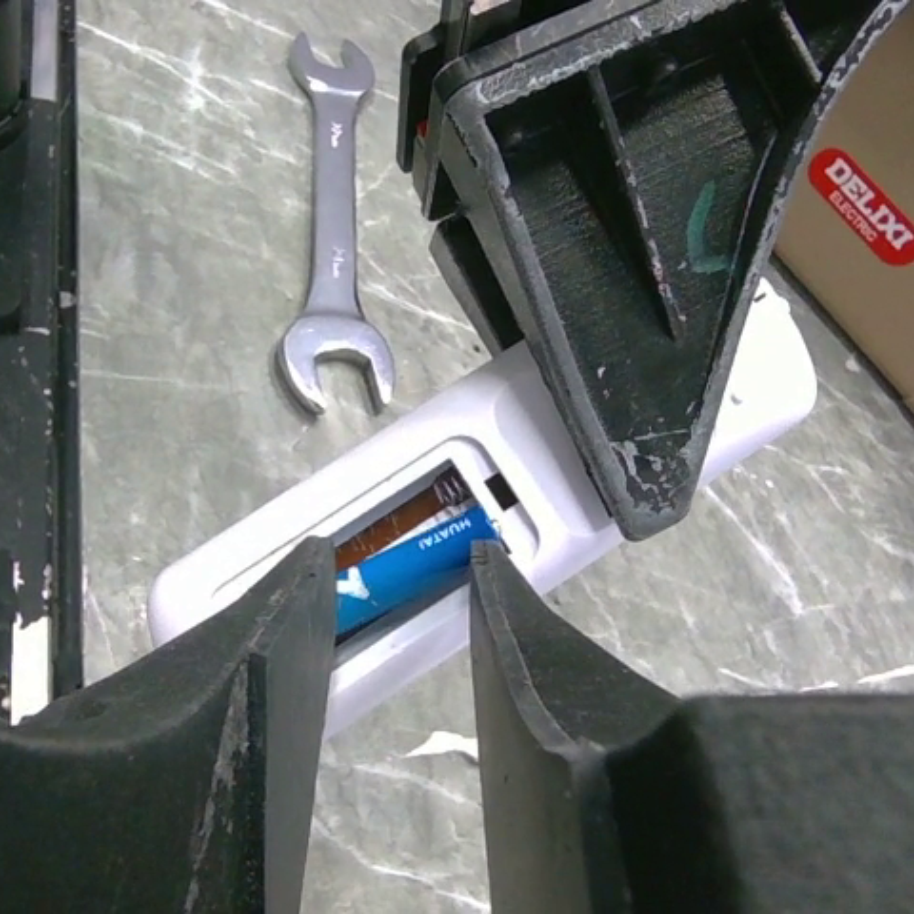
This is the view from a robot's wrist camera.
sideways move needed to align with the wrench in inches? Format: JSON Use signs: + is right. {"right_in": -1.4}
The wrench: how far in front of the fingers, along the direction the hand points in inches? Format: JSON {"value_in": 6.8}
